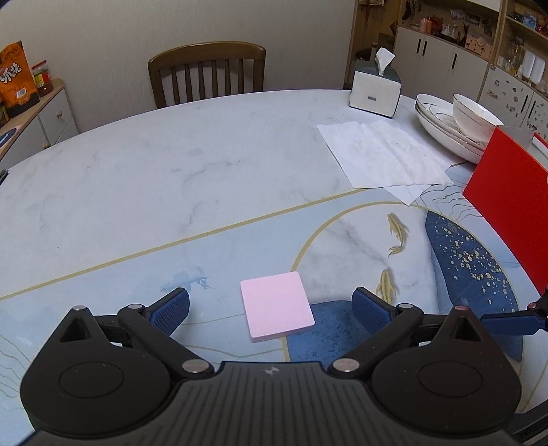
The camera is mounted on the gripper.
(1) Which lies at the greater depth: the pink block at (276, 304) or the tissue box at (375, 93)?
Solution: the tissue box
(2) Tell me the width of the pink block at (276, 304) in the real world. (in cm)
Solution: around 4.1 centimetres
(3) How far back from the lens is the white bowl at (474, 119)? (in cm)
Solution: around 27.5 centimetres
